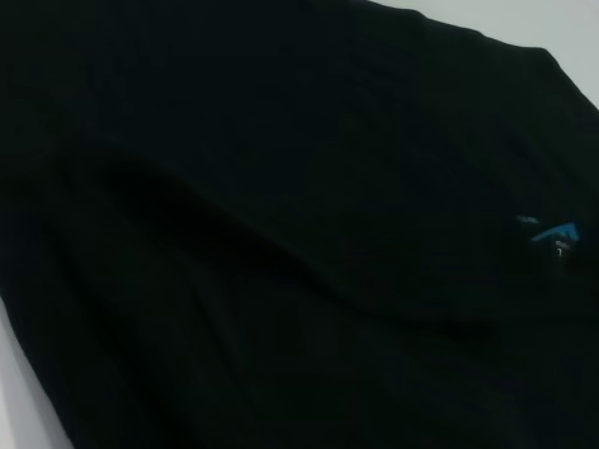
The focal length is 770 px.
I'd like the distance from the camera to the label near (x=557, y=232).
439 mm
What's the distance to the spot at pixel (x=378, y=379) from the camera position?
272 mm
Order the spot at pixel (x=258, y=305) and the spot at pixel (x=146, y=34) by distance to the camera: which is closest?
The spot at pixel (x=258, y=305)
